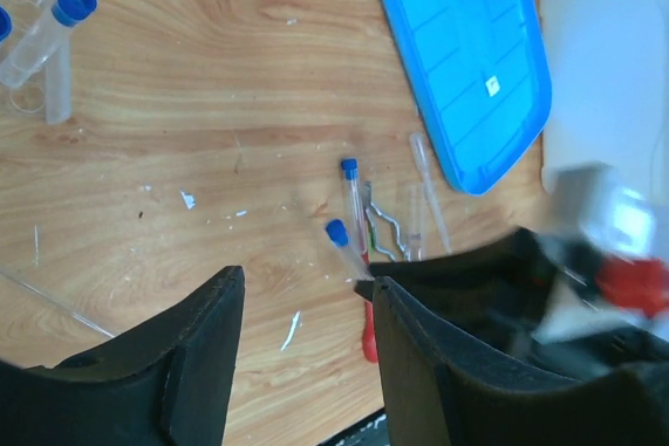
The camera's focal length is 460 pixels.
Distance from the fingertips to the small tube at pixel (349,165): 0.246 metres.
The distance from the fingertips to the test tube at pixel (75,4) is 0.144 metres.
